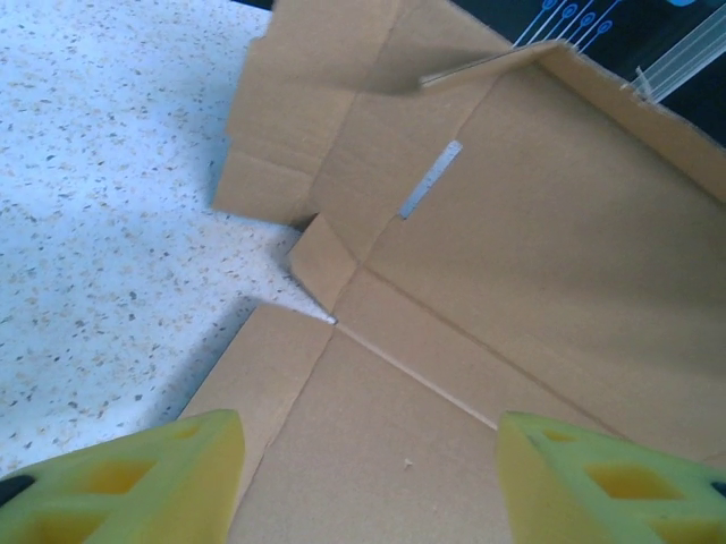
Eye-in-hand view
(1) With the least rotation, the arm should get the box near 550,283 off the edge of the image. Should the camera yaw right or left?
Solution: Left.
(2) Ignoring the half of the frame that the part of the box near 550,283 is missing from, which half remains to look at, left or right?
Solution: Right.
